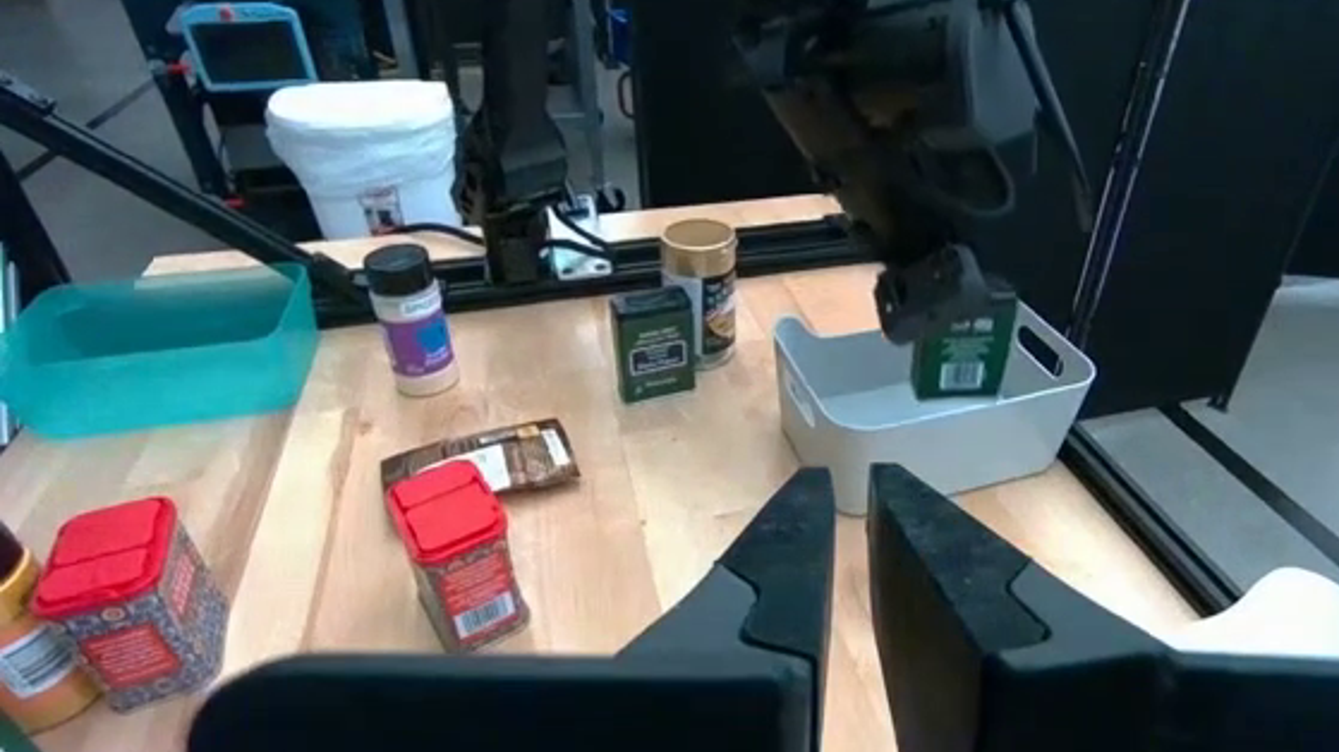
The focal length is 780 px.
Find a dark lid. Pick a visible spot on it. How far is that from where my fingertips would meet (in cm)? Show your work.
Where the fingertips would meet: at (847, 493), depth ≈ 10.9 cm
Dark lid: at (396, 264), depth ≈ 54.8 cm
Ahead = object depth - fingertip depth = 54.8 - 10.9 = 43.9 cm
Right of the fingertips ≈ -27.8 cm
Down from the fingertips ≈ -8.7 cm
Distance = √(ahead² + right² + down²) = √(43.9² + (-27.8)² + (-8.7)²) = 52.7 cm
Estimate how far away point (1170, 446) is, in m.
1.883
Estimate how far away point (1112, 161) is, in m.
1.521
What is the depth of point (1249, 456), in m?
1.873
